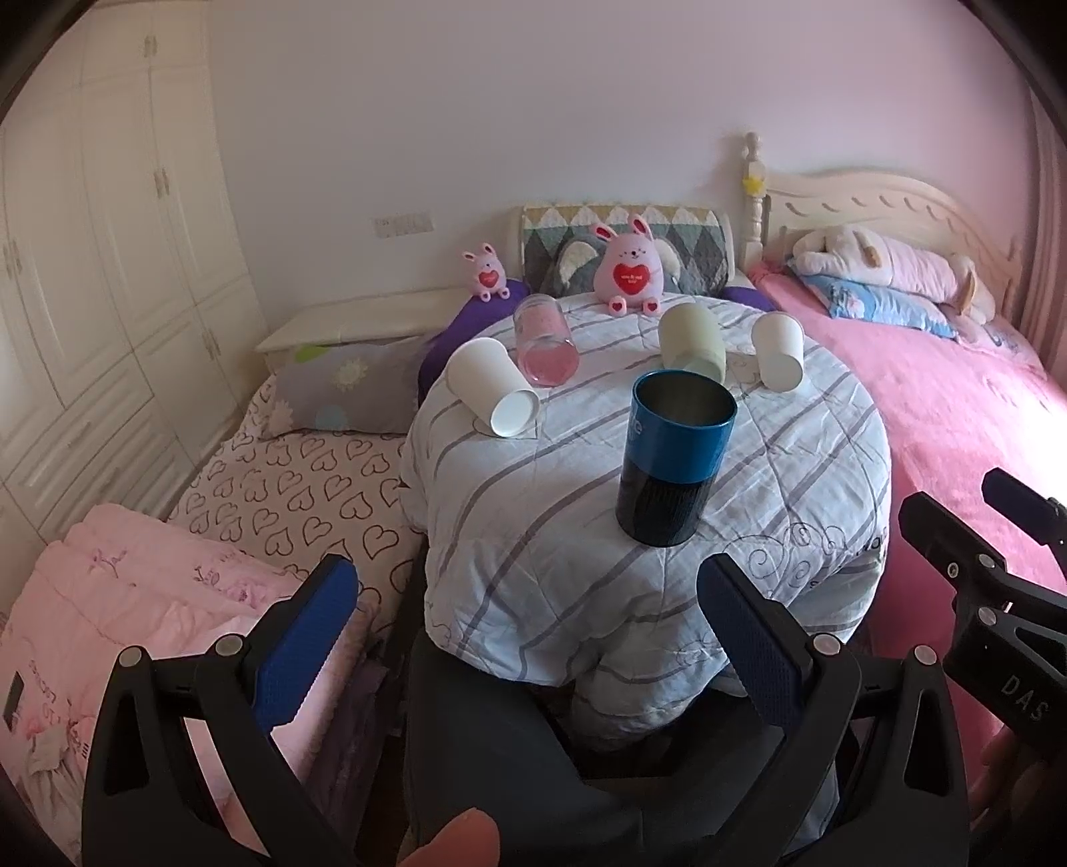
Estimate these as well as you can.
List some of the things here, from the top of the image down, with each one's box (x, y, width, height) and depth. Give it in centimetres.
- pink bunny toy: [593, 215, 71, 101]; 58.4 cm
- gray floral pillow: [542, 232, 158, 66]; 113.1 cm
- pink bunny toy: [463, 243, 46, 59]; 109.1 cm
- pink transparent cup: [513, 294, 67, 94]; 43.5 cm
- white paper cup: [658, 302, 68, 81]; 40.0 cm
- white paper cup: [752, 312, 52, 80]; 39.4 cm
- gray floral pillow: [261, 336, 166, 103]; 113.7 cm
- white paper cup: [445, 337, 95, 101]; 37.9 cm
- blue black tumbler: [616, 369, 121, 179]; 25.9 cm

